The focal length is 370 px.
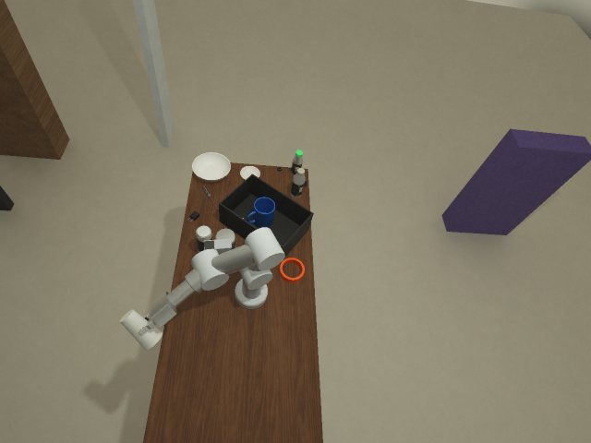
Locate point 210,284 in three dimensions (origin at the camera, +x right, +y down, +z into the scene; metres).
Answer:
(-0.258, 0.191, 1.125)

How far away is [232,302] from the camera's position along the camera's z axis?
4.279ft

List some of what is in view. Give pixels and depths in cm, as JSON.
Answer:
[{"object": "bowl", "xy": [211, 166], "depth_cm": 164.1}, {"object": "can", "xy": [202, 236], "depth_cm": 128.4}, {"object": "mug", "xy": [263, 208], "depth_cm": 151.1}, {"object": "cup", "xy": [136, 326], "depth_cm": 107.7}]

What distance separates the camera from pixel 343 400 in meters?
1.99

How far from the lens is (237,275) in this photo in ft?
4.48

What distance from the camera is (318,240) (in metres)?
2.56

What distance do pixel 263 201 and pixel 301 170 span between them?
0.20 m

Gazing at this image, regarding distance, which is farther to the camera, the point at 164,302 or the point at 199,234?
the point at 199,234

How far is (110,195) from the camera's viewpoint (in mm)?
2525

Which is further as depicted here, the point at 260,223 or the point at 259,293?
the point at 260,223

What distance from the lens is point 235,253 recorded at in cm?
109.8

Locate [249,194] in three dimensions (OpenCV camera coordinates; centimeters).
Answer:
(-19.4, -11.5, 157.8)

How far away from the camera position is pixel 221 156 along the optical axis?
1637 mm

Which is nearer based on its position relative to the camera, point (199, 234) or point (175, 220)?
point (199, 234)

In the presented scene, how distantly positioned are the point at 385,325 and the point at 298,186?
1189 millimetres

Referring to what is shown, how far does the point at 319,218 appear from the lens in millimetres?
2665

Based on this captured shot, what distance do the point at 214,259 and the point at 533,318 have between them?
229.8 centimetres

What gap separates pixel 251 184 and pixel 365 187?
60.91 inches
